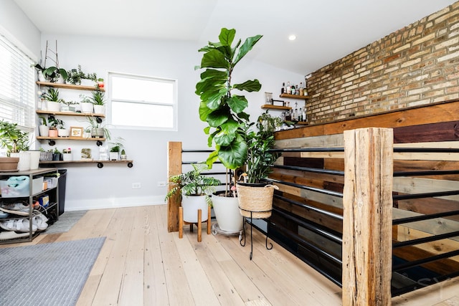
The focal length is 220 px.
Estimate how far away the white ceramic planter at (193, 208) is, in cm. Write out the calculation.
Opposite edges: (195, 195), (195, 223)
Actual span ≈ 26.0 cm
Span in pixels = 223 - 195 = 28 px
Distance = focal length × actual span / span in pixels = 220 × 26.0 / 28 = 204.3 cm
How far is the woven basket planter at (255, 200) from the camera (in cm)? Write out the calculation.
Opposite edges: (236, 188), (279, 188)
Actual span ≈ 32.1 cm
Span in pixels = 279 - 236 = 43 px
Distance = focal length × actual span / span in pixels = 220 × 32.1 / 43 = 164.2 cm
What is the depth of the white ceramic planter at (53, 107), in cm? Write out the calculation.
Opposite edges: (46, 106), (60, 106)
Actual span ≈ 19.9 cm
Span in pixels = 60 - 46 = 14 px
Distance = focal length × actual span / span in pixels = 220 × 19.9 / 14 = 312.7 cm
